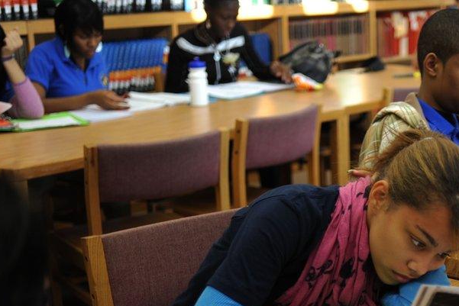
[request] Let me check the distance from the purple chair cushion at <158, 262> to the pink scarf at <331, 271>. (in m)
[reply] About 0.441 m, straight-line.
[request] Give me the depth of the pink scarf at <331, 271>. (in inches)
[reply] About 93.3 in.
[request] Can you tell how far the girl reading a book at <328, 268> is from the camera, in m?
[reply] 2.367 m from the camera.
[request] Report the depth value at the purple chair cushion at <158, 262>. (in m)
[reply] Close to 2.611 m.
